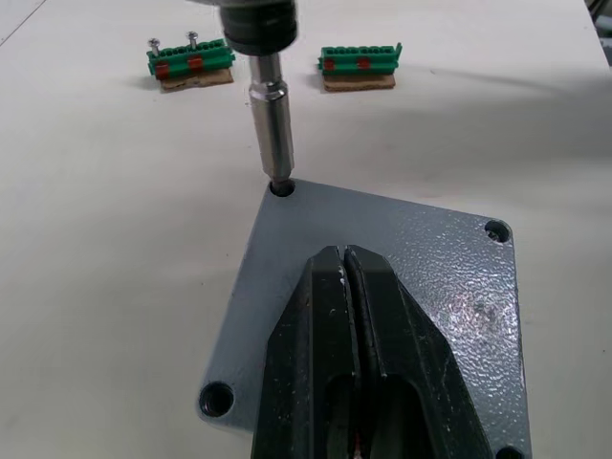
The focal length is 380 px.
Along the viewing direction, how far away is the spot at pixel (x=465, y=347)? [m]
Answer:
0.094 metres
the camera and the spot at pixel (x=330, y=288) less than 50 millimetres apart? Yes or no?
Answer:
no
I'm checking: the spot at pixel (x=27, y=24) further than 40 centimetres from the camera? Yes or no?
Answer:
no
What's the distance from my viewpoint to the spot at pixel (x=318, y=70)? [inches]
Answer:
9.2 inches
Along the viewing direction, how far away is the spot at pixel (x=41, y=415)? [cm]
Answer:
12.4 centimetres
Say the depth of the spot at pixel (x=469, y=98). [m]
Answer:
0.226 metres
